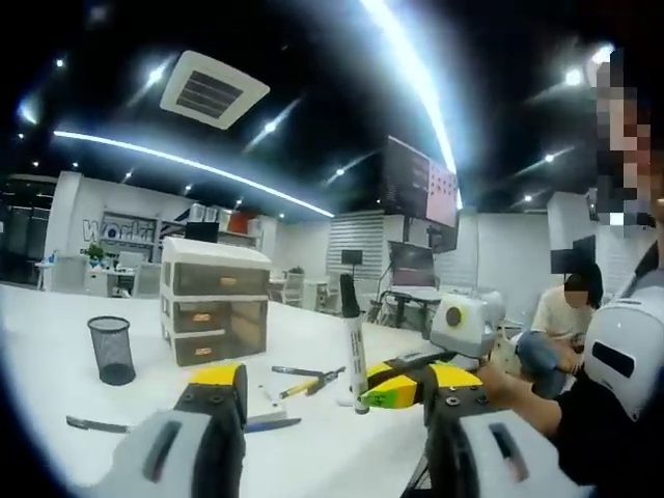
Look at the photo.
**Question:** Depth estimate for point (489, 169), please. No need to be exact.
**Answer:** around 2.8 meters

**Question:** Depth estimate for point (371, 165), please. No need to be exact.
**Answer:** around 3.4 meters

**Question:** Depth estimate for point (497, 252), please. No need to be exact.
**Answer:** around 3.8 meters

